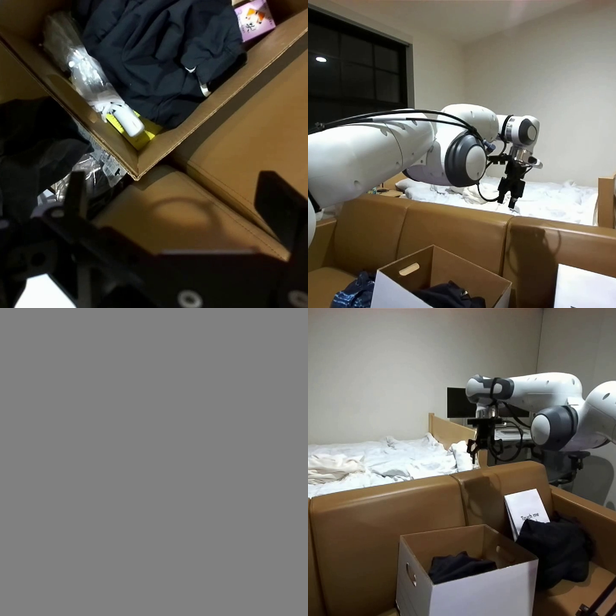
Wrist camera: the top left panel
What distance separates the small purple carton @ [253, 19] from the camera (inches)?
Looks like 20.0 inches.

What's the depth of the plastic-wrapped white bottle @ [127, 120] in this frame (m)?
0.522 meters or so.

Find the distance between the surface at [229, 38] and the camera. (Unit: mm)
Estimated at 468 millimeters.

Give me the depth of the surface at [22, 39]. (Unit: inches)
19.1 inches.

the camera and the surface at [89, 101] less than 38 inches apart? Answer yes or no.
Yes

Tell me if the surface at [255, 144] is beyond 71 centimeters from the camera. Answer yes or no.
No

